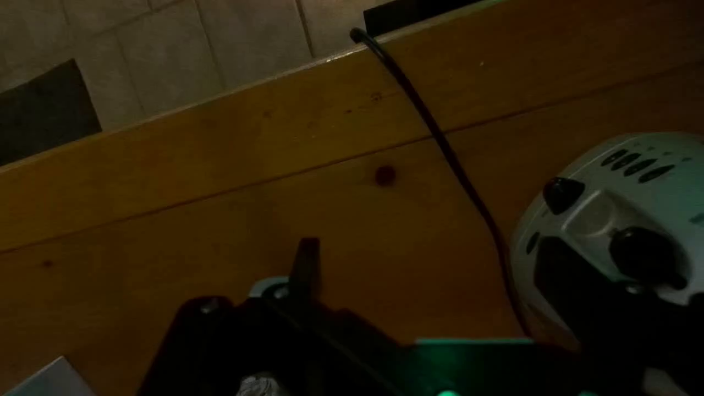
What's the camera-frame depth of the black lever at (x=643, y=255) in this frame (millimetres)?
173 mm
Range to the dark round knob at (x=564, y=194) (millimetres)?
240 mm
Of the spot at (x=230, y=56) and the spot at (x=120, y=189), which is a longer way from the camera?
The spot at (x=230, y=56)
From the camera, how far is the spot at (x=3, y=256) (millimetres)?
464 mm
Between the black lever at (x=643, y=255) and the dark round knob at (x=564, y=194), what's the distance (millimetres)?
71 mm
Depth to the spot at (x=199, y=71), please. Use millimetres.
1239 mm
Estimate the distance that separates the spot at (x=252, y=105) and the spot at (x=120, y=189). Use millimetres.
172 mm
